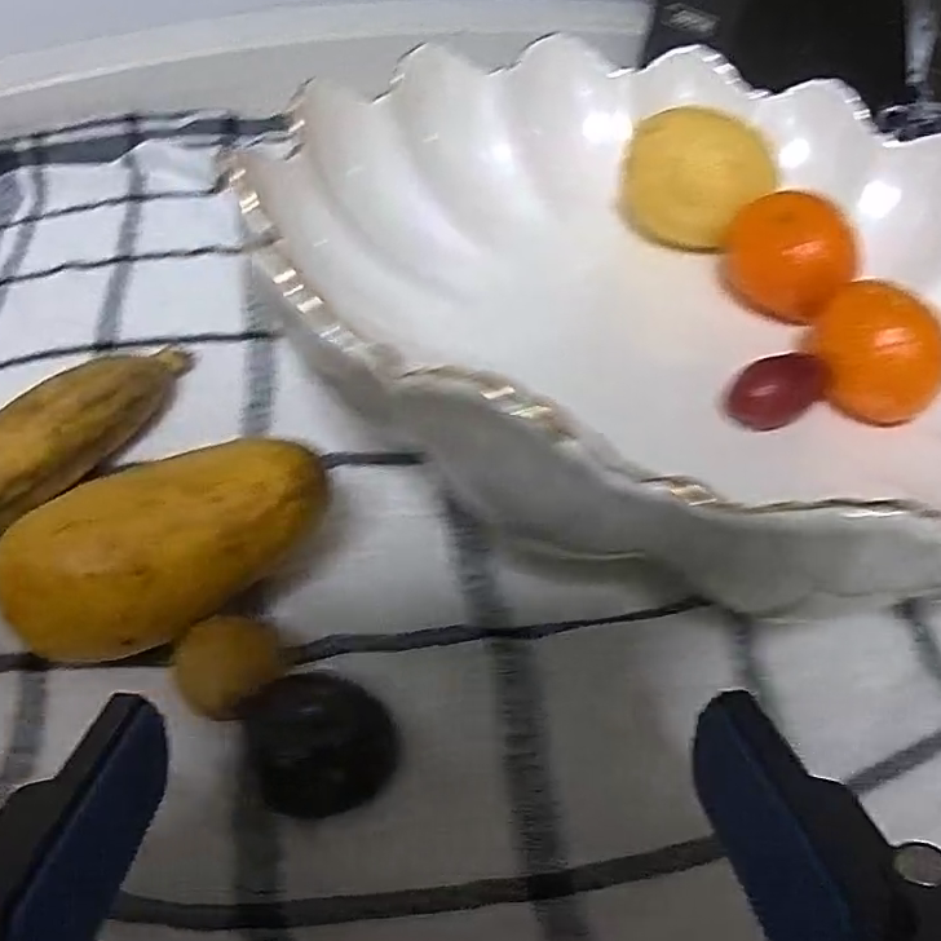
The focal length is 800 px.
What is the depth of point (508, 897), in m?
0.134
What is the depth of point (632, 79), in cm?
30.4
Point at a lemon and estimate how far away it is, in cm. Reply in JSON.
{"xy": [701, 173], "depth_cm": 25.6}
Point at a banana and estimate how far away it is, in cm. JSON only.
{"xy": [44, 450], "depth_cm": 19.0}
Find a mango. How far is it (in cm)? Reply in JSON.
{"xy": [159, 564], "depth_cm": 14.5}
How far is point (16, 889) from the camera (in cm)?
6.4
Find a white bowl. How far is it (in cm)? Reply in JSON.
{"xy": [481, 266], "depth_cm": 27.5}
